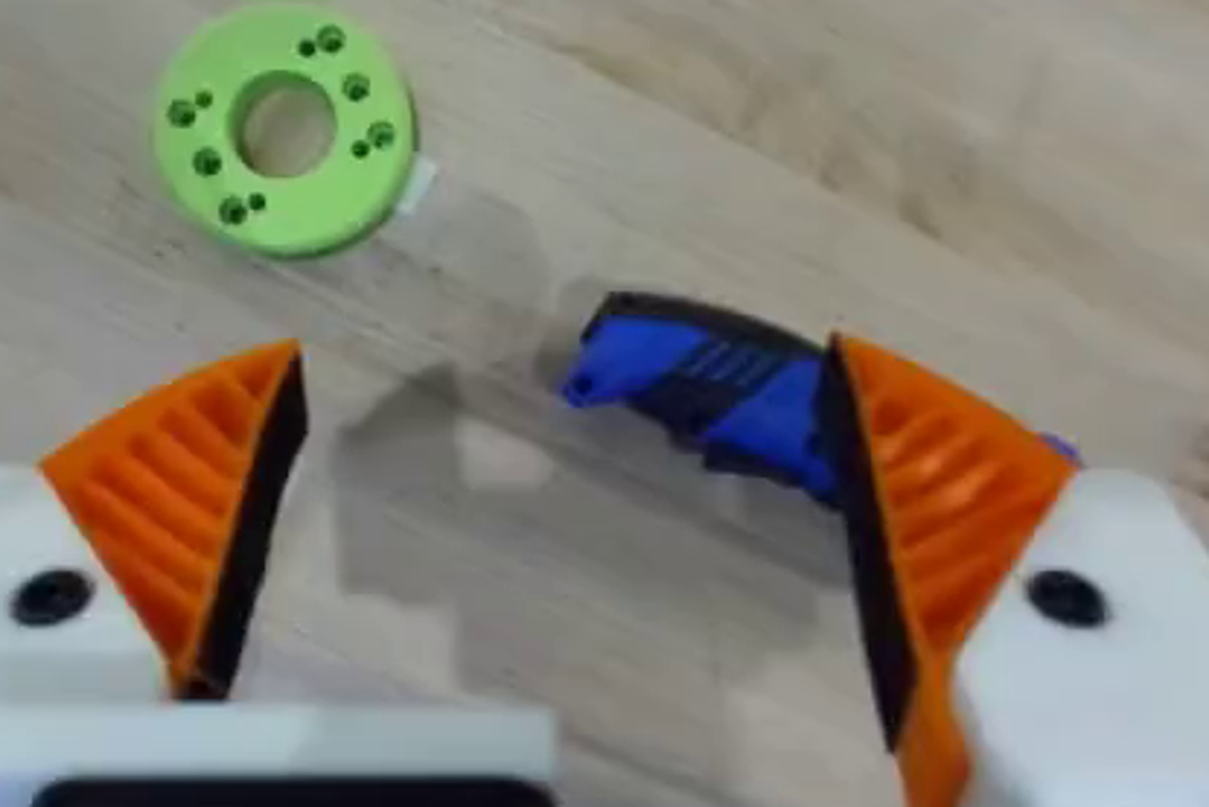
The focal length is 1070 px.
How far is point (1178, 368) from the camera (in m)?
0.410
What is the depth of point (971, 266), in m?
0.407
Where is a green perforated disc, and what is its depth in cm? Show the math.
Position in the image: (298, 214)
Opposite edges: (155, 129), (412, 129)
Size in pixels = 412 - 155 = 257 px
Real size ~ 8.8 cm
Distance from the camera = focal length * real size / size in pixels = 1070 * 8.8 / 257 = 36.6 cm
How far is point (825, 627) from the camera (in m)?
0.394
